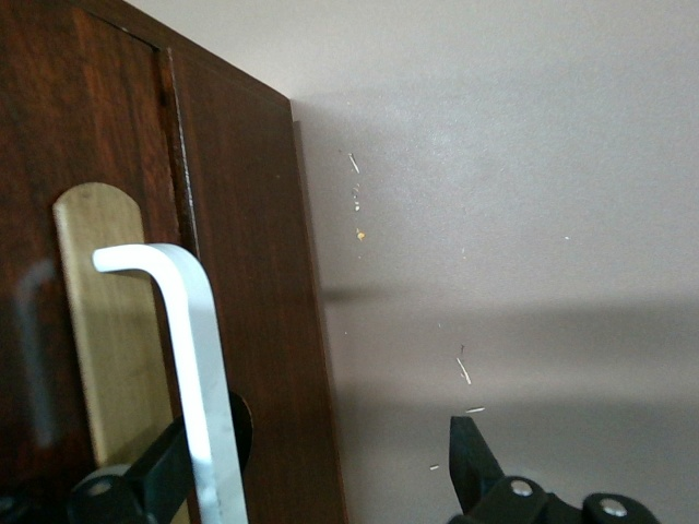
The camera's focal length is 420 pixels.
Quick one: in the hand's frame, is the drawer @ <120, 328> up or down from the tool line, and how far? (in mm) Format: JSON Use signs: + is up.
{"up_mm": 46}
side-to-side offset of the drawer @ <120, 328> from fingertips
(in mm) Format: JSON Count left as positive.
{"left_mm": 63}
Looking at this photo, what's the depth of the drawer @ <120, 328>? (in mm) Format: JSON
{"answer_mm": 132}
